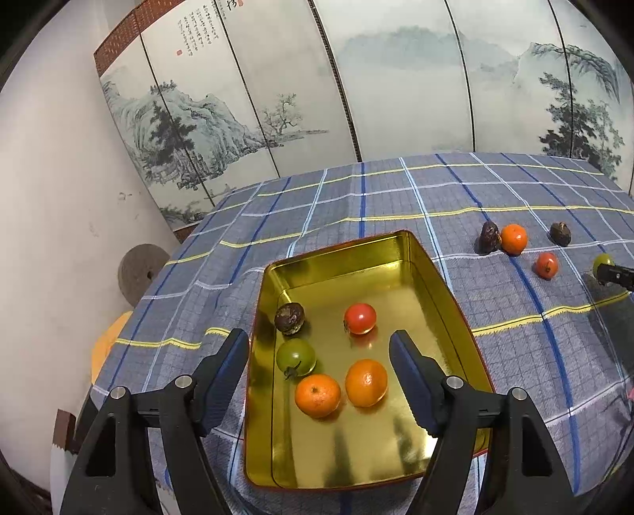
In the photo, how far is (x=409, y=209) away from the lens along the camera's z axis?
381 mm

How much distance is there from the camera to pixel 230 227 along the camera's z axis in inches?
19.51

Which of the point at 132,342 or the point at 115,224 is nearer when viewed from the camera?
the point at 132,342

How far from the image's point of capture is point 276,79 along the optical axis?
32.02 inches

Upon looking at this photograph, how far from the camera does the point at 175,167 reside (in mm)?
1249

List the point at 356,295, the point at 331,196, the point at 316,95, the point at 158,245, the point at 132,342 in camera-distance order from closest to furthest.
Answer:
the point at 356,295 → the point at 132,342 → the point at 331,196 → the point at 316,95 → the point at 158,245

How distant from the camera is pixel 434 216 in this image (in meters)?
0.350

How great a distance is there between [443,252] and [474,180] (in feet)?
0.836

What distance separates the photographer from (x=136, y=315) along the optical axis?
37.6 centimetres

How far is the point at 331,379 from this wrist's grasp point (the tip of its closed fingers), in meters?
0.080

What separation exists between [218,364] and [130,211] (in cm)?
182.9

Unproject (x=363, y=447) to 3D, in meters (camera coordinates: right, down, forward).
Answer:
(0.037, 0.143, 0.153)

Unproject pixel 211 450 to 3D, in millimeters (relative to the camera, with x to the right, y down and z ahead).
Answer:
(-93, 160, 153)

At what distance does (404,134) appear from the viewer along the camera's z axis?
80.2cm

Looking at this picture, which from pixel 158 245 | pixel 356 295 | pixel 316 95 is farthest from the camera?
pixel 158 245

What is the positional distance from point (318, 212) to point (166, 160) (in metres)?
1.350

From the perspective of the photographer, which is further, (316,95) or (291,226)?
(316,95)

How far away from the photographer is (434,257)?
28.5 cm

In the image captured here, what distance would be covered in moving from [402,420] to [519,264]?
23.7 cm

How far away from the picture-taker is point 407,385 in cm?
8.8

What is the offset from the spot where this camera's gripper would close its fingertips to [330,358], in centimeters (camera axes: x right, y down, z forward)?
(1.2, 5.4, 9.6)

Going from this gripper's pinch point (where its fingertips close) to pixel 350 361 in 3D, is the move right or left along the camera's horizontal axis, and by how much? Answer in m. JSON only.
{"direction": "right", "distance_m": 0.031}

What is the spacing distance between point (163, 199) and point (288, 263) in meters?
1.641

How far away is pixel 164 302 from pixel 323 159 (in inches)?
35.04

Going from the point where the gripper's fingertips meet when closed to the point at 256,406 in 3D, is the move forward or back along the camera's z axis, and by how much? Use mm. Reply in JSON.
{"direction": "forward", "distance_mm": 40}

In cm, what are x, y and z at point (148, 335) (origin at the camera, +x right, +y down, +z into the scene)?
(-28.3, 11.3, 32.5)

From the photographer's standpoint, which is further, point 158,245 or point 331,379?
point 158,245
